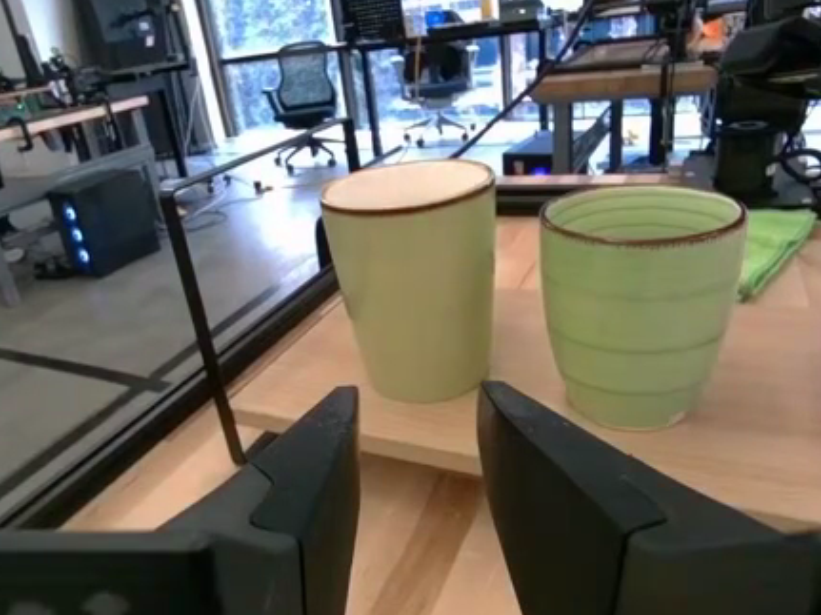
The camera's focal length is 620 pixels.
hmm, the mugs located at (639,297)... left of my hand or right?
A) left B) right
B) right
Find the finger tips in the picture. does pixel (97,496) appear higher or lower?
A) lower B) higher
A) lower
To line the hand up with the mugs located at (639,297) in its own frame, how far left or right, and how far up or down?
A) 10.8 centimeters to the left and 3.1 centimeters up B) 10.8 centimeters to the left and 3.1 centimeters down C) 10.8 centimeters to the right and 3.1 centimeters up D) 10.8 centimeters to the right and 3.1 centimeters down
D) 10.8 centimeters to the right and 3.1 centimeters down
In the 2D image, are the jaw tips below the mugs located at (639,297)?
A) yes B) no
A) yes
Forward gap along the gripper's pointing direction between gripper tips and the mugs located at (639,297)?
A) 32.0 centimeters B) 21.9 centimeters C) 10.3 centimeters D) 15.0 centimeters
D) 15.0 centimeters
